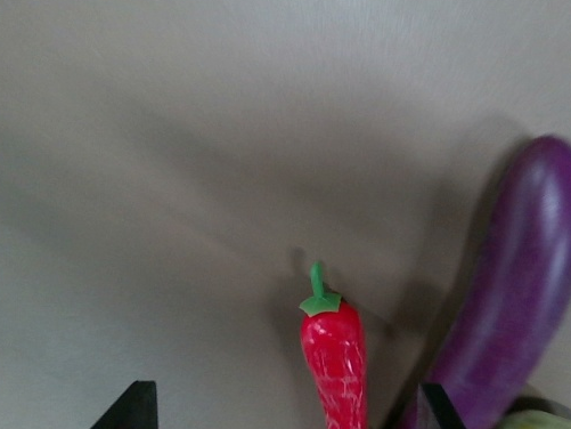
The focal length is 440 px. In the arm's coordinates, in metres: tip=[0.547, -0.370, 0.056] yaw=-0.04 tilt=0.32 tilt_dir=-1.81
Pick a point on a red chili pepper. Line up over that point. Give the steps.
Red chili pepper: at (332, 333)
Spot straight below the gripper: (302, 310)
Offset right in the picture ~ 0.014 m
Offset up in the picture ~ -0.007 m
Picture right, in the arm's axes = (cos(yaw), sin(yaw)) = (cos(-0.04), sin(-0.04)) = (0.999, -0.040)
Picture up, in the arm's axes = (-sin(yaw), cos(yaw)) = (0.040, 0.999)
Move = offset right * picture right + offset up * picture up = 0.014 * (0.999, -0.040) + (-0.007) * (0.040, 0.999) = (0.014, -0.008) m
Goal = tip + move = (0.547, -0.370) + (0.014, -0.008) = (0.561, -0.378) m
Length of the move = sqrt(0.014**2 + (-0.008)**2) = 0.016 m
Lined up before the move (within 0.02 m)? 0.016 < 0.02, so yes
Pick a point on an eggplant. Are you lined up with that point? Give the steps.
Eggplant: at (532, 248)
Spot straight below the gripper: (302, 310)
Offset right in the picture ~ 0.092 m
Offset up in the picture ~ 0.046 m
Picture right, in the arm's axes = (cos(yaw), sin(yaw)) = (cos(-0.04), sin(-0.04)) = (0.999, -0.040)
Picture up, in the arm's axes = (-sin(yaw), cos(yaw)) = (0.040, 0.999)
Move = offset right * picture right + offset up * picture up = 0.092 * (0.999, -0.040) + 0.046 * (0.040, 0.999) = (0.094, 0.042) m
Goal = tip + move = (0.547, -0.370) + (0.094, 0.042) = (0.641, -0.328) m
Length of the move = sqrt(0.094**2 + 0.042**2) = 0.103 m
Lined up (within 0.02 m)? 0.103 >= 0.02, so no
